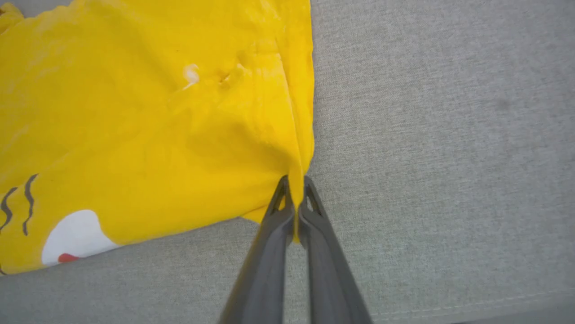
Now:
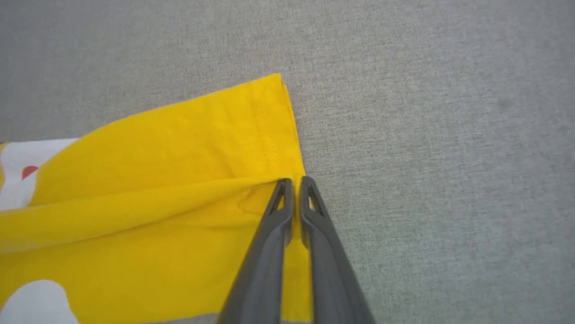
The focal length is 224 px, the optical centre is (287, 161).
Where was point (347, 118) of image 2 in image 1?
[351, 49]
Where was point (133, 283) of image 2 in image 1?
[169, 202]
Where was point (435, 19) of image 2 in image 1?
out of view
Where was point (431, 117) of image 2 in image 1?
[427, 43]
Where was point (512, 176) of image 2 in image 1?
[505, 88]
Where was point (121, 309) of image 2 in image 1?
[159, 226]
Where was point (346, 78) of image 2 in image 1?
[349, 16]
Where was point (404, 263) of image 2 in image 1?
[408, 168]
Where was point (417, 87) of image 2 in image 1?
[414, 19]
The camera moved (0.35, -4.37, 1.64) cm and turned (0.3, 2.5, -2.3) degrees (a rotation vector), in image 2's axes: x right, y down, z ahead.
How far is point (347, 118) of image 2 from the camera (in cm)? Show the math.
Same point in image 1: (351, 49)
Lens distortion: small
With the camera's turn undone = (351, 49) rotated by (-0.3, -2.5, 2.3) degrees = (345, 54)
Shift in y = 54 - 118 = -64 px
Pixels from centre = 54 - 161 = -107 px
Depth = (focal length * move down - pixels from centre * move ahead) / shift = (224 * (-4.37) - (-107) * 1.64) / (-64) = (-978.88 - (-175.48)) / (-64) = -803.4 / (-64) = 12.6 cm
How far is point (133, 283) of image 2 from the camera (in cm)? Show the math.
Same point in image 1: (169, 202)
Lens distortion: small
With the camera's turn undone = (169, 202) rotated by (-0.3, -2.5, 2.3) degrees = (154, 199)
Shift in y = 199 - 283 = -84 px
Pixels from centre = 199 - 161 = 38 px
Depth = (focal length * move down - pixels from centre * move ahead) / shift = (224 * (-4.37) - 38 * 1.64) / (-84) = (-978.88 - 62.32) / (-84) = -1041.2 / (-84) = 12.4 cm
